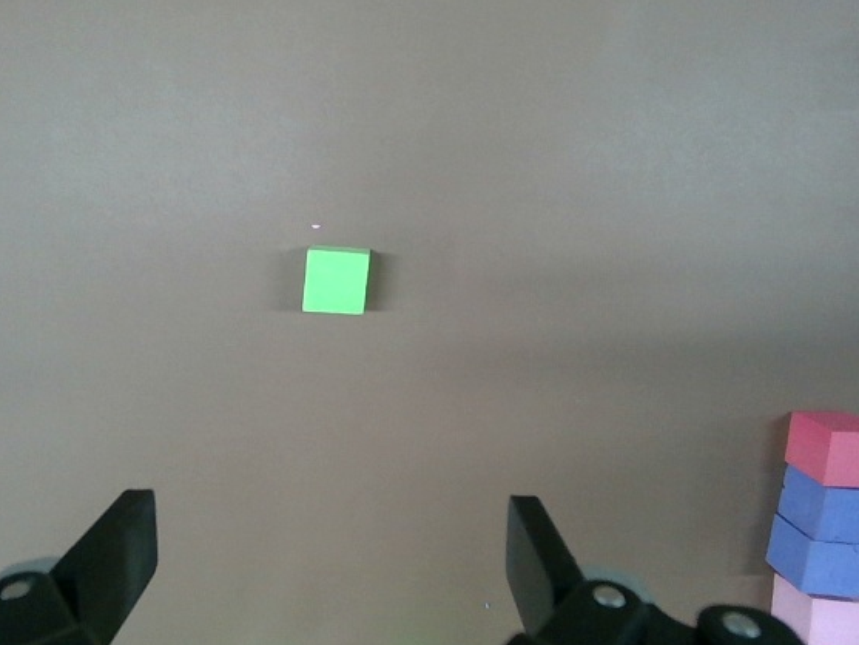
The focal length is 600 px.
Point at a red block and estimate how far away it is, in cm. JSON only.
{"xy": [827, 449], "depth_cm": 60.1}
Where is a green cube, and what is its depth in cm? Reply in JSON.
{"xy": [333, 278], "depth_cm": 57.9}
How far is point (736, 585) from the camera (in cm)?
68.9
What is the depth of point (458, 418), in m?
0.659
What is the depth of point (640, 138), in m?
0.609
